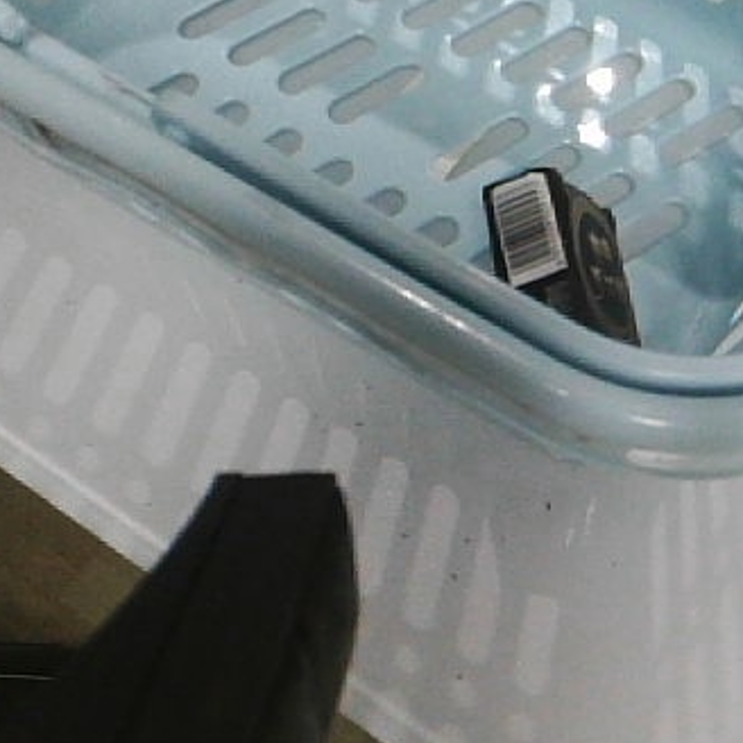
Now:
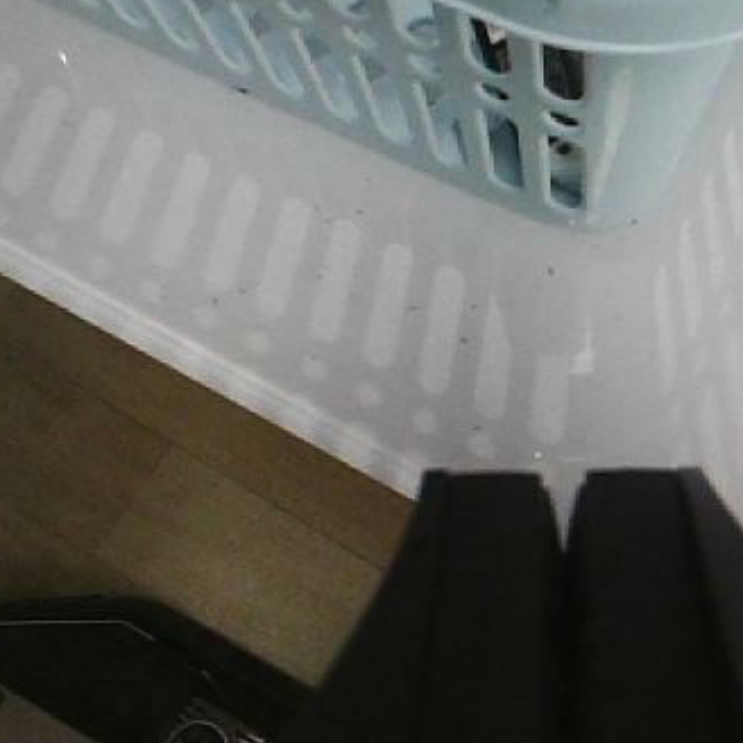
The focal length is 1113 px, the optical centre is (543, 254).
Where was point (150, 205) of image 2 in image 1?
[146, 396]
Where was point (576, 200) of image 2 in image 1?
hidden
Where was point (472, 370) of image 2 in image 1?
[459, 606]
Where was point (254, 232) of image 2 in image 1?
[250, 435]
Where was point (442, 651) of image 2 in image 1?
on the gripper
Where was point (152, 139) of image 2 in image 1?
[155, 324]
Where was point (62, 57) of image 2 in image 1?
[70, 227]
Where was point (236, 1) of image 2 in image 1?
hidden
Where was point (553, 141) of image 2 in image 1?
hidden
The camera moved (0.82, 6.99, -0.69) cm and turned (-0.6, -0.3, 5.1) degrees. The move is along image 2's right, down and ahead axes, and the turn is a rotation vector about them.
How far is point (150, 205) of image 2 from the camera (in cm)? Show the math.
Match in image 1: (146, 396)
Lens distortion: small
With the camera's turn undone = (146, 396) rotated by (0.6, 0.3, -5.1) degrees = (167, 418)
Parallax in y = 418 - 205 = 213 px
Pixels from centre = 418 - 254 = 164 px
Depth = (focal length × move down - pixels from centre × move ahead) / parallax = (1113 × 6.99 - 164 × (-0.69)) / 213 = (7779.87 - (-113.16)) / 213 = 7893.03 / 213 = 37.1 cm
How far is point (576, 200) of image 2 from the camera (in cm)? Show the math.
Match in image 1: hidden, so can't triangulate
Estimated depth ≈ 34.7 cm
